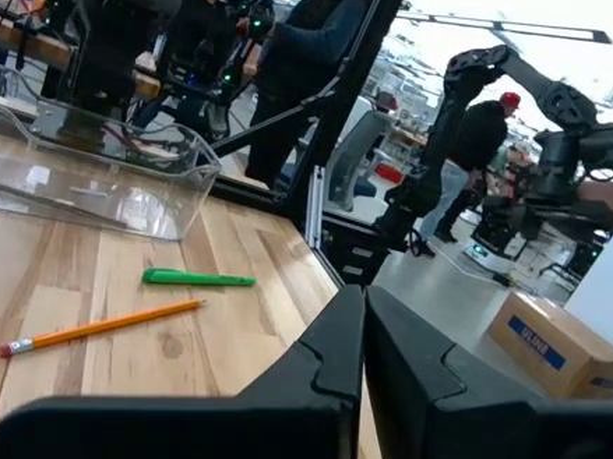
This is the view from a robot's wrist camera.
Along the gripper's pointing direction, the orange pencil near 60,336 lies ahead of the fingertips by 18.6 cm.
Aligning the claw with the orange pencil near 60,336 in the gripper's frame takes 20.8 cm to the left and 13.2 cm down.
